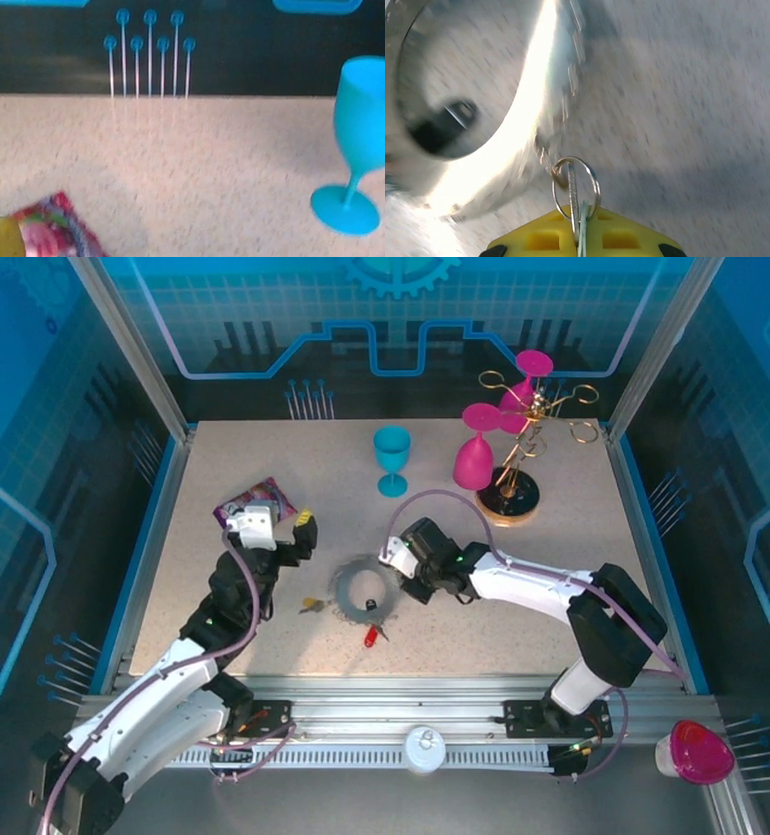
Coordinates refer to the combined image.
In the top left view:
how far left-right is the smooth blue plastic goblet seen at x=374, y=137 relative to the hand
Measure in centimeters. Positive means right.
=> +13.7
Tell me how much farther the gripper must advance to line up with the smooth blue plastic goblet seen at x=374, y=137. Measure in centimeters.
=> 24.4
